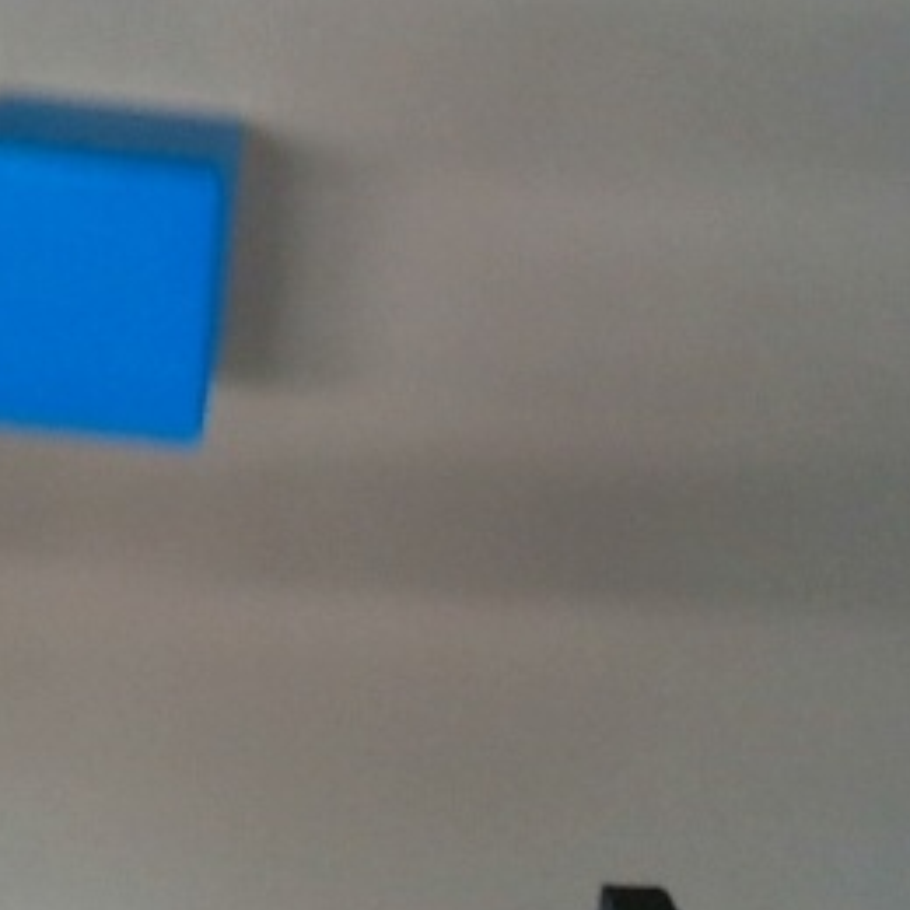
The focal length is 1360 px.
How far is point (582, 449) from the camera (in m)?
0.295
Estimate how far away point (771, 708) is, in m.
0.322
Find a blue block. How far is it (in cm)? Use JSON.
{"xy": [78, 218], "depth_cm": 22.4}
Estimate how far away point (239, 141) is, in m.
0.258
